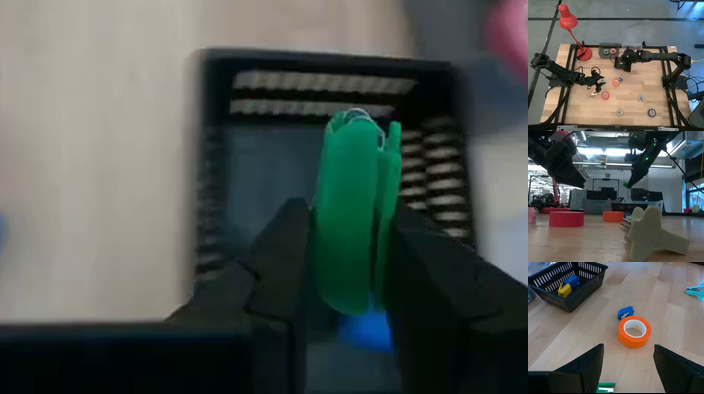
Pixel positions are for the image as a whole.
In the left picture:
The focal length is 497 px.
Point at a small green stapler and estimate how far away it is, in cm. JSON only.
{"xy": [353, 195], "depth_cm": 9.0}
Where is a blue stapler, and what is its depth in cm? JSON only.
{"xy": [368, 326], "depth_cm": 20.7}
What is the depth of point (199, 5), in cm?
24.7
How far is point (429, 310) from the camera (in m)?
0.07
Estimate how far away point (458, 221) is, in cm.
20.6
